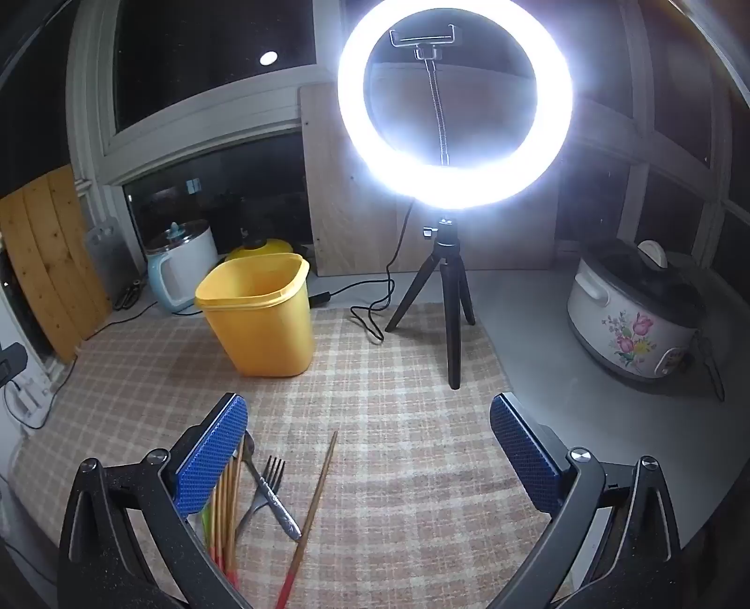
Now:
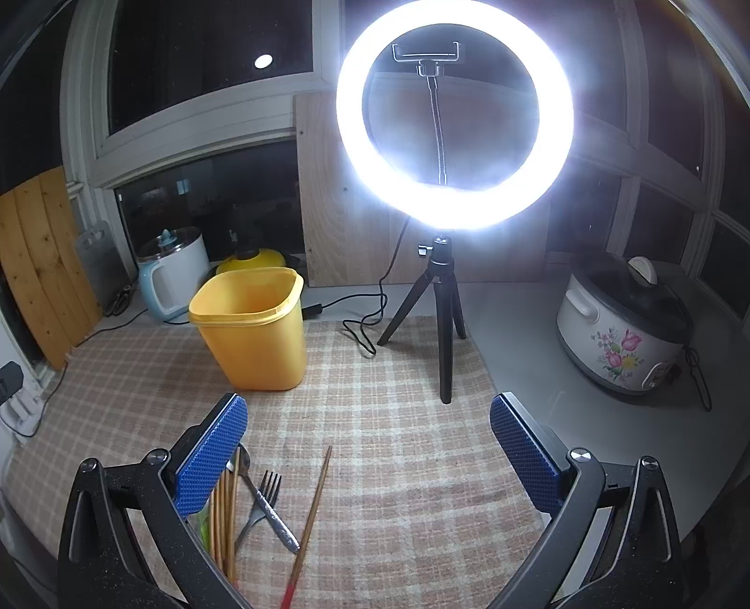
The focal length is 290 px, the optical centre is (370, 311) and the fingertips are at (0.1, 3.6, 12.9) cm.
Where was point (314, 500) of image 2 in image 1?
[318, 487]
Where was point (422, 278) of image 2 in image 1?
[428, 260]
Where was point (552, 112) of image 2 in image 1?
[550, 90]
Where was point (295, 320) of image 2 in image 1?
[301, 305]
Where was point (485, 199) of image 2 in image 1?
[488, 176]
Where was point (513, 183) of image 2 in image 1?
[514, 160]
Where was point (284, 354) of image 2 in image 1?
[291, 339]
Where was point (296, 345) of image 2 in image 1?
[302, 330]
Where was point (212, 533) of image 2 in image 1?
[213, 521]
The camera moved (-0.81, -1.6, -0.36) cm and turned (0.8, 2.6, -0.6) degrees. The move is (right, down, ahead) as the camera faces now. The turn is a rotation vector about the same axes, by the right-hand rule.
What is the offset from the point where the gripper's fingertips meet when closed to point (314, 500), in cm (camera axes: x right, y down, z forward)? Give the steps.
Match in image 1: (318, 487)
Lens distortion: too large to triangulate
Estimated depth: about 25.5 cm
Right of the camera: about -5.9 cm
Down from the camera: about 20.1 cm
Offset = (right, down, depth) - fingertips = (-5.9, 20.1, 25.5) - (0.1, 3.6, 12.9) = (-6.0, 16.5, 12.6) cm
Would the fingertips close on that exact spot? no
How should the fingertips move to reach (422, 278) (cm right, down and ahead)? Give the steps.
Match in image 1: (428, 260)
Lens distortion: small
With the camera's turn undone = (428, 260) rotated by (-0.8, -2.6, 0.6) degrees = (415, 265)
Disparity in y = 265 - 278 = -13 px
Pixels from centre = 265 - 311 = -46 px
Depth = (focal length * move down - pixels from centre * move ahead) / disparity = (290 * (-1.6) - (-46) * (-0.36)) / (-13) = (-464 - 16.56) / (-13) = -480.56 / (-13) = 37.0 cm
Right of the camera = (x - centre x) * depth / focal length = (422 - 370) * 37.0 / 290 = 6.6 cm
Down from the camera = (y - centre y) * depth / focal length = (278 - 311) * 37.0 / 290 = -4.2 cm
Offset = (right, down, depth) - fingertips = (6.6, -4.2, 37.0) - (0.1, 3.6, 12.9) = (6.5, -7.8, 24.1) cm
Would the fingertips close on that exact spot? no
